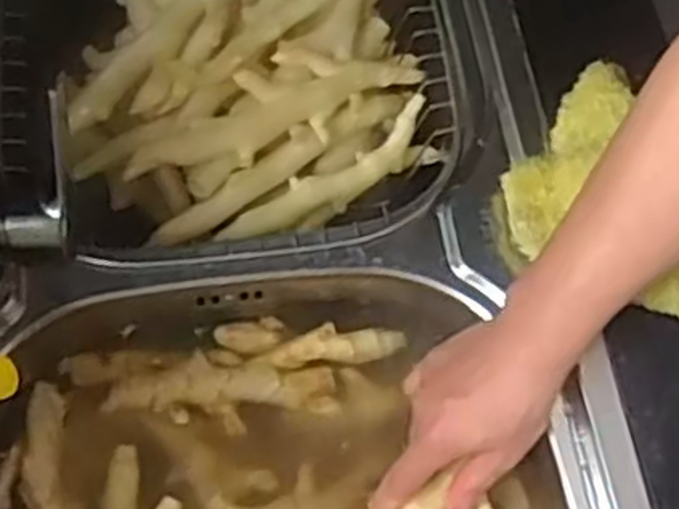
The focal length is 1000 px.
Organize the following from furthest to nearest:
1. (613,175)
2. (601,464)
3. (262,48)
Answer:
(262,48) > (601,464) > (613,175)

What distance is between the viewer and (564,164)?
23.46 inches

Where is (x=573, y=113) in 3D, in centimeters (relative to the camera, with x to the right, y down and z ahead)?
(14.4, -8.7, 62.0)

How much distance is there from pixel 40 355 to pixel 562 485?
32.4cm

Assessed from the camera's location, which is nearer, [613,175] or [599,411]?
[613,175]

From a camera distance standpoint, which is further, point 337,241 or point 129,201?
point 129,201

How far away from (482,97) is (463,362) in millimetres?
190

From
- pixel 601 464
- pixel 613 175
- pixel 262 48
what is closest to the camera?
pixel 613 175

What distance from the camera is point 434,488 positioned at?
1.946 feet

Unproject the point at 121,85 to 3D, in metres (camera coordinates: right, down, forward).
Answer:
(-0.146, -0.112, 0.659)

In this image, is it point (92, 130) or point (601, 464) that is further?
point (92, 130)

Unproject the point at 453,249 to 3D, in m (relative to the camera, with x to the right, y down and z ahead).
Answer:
(0.069, -0.003, 0.616)

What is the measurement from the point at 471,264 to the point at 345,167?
0.411 ft

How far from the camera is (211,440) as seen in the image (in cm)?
62.4

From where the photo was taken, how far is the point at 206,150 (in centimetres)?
63.0

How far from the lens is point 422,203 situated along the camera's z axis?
0.63 metres

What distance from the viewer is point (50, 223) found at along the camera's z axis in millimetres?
495

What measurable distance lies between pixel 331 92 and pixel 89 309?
0.688 feet

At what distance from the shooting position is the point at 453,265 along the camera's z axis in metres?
0.61

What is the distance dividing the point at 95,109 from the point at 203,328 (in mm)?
164

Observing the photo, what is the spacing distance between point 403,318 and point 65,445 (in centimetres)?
22.7

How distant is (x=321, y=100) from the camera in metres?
0.66

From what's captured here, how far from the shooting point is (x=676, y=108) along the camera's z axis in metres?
0.47
